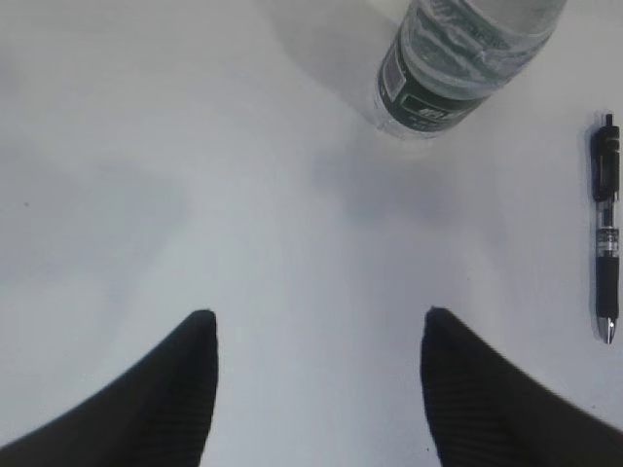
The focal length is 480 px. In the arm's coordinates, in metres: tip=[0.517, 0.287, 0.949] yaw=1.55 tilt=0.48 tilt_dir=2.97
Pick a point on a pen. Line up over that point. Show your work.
Pen: at (606, 146)
Where the gripper would land: (294, 302)
Gap right in the picture ≈ 0.190 m
Gap up in the picture ≈ 0.097 m
Picture right, in the arm's axes = (cos(yaw), sin(yaw)) = (cos(1.55), sin(1.55)) = (0.021, 1.000)
Picture up, in the arm's axes = (-sin(yaw), cos(yaw)) = (-1.000, 0.021)
Move = gap right × picture right + gap up × picture up = 0.190 × (0.021, 1.000) + 0.097 × (-1.000, 0.021) = (-0.093, 0.192) m
New position = tip + move = (0.517, 0.287) + (-0.093, 0.192) = (0.424, 0.479) m
Distance to move = √((-0.093)² + 0.192²) = 0.213 m
Lined up to begin with (within 0.02 m)? 0.213 ≥ 0.02, so no
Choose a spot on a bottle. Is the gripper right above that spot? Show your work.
Bottle: at (458, 51)
Where the gripper would land: (294, 302)
Gap right in the picture ≈ 0.059 m
Gap up in the picture ≈ 0.106 m
Picture right, in the arm's axes = (cos(yaw), sin(yaw)) = (cos(1.55), sin(1.55)) = (0.021, 1.000)
Picture up, in the arm's axes = (-sin(yaw), cos(yaw)) = (-1.000, 0.021)
Move = gap right × picture right + gap up × picture up = 0.059 × (0.021, 1.000) + 0.106 × (-1.000, 0.021) = (-0.105, 0.061) m
New position = tip + move = (0.517, 0.287) + (-0.105, 0.061) = (0.412, 0.348) m
Distance to move = √((-0.105)² + 0.061²) = 0.121 m
Lined up (within 0.02 m)? 0.121 ≥ 0.02, so no
